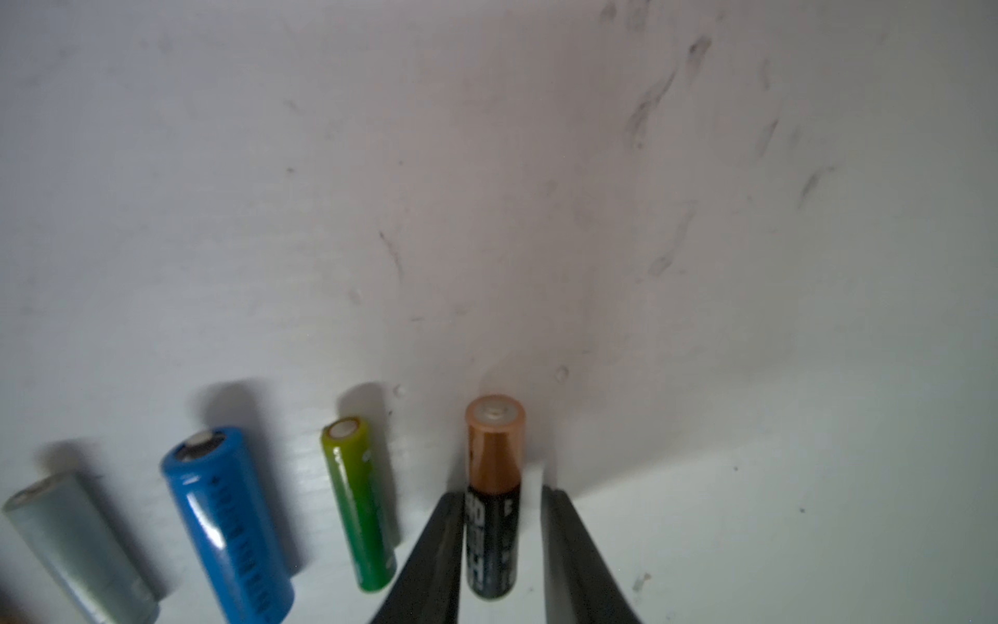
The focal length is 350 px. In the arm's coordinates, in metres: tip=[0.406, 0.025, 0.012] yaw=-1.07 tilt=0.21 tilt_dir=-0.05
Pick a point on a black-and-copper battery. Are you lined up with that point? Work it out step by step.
Black-and-copper battery: at (494, 458)
Where the gripper would land: (500, 509)
Gap right in the image ≈ -0.003 m
Gap up in the image ≈ 0.026 m
Image right, in the arm's axes = (cos(yaw), sin(yaw)) = (cos(-1.07), sin(-1.07)) = (0.480, -0.877)
Image up, in the arm's axes = (-sin(yaw), cos(yaw)) = (0.877, 0.480)
Move = gap right × image right + gap up × image up = -0.003 × (0.480, -0.877) + 0.026 × (0.877, 0.480) = (0.021, 0.015) m
New position = tip + move = (0.406, 0.025) + (0.021, 0.015) = (0.427, 0.040) m
Distance to move = √(0.021² + 0.015²) = 0.026 m
Lined up (within 0.02 m)? 0.026 ≥ 0.02, so no
